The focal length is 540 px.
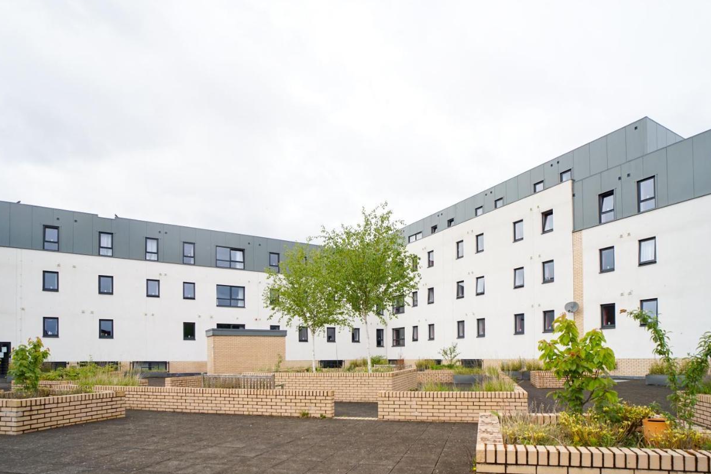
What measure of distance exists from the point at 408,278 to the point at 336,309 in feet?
9.99

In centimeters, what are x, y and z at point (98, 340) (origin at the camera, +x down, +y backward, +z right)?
(593, -3088, -1475)

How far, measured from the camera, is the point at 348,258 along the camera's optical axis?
1898 cm

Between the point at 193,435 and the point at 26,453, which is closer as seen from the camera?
the point at 26,453

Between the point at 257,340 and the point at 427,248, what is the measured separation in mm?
15468

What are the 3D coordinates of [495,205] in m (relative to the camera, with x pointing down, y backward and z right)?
(-1.92, -33.76, 8.67)

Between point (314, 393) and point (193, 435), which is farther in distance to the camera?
point (314, 393)

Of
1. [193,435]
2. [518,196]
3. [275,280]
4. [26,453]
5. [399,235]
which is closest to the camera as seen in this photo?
[26,453]

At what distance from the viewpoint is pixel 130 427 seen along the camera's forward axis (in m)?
10.2

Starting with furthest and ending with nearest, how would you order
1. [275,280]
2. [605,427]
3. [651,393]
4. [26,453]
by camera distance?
1. [275,280]
2. [651,393]
3. [26,453]
4. [605,427]

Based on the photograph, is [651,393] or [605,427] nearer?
[605,427]

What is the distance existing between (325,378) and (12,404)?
926 cm

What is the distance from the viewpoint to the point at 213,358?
26.5 meters

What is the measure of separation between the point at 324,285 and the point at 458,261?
16.3 m

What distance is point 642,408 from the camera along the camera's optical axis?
6.54 m

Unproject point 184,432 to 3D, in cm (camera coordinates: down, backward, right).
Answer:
(345, -948, -301)

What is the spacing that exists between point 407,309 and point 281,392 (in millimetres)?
29553

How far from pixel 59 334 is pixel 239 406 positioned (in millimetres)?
22219

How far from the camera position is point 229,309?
36.7 meters

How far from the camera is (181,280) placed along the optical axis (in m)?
34.7

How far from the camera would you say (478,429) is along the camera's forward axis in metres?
6.44

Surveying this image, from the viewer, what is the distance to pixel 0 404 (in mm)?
9497

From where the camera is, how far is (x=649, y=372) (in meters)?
21.7
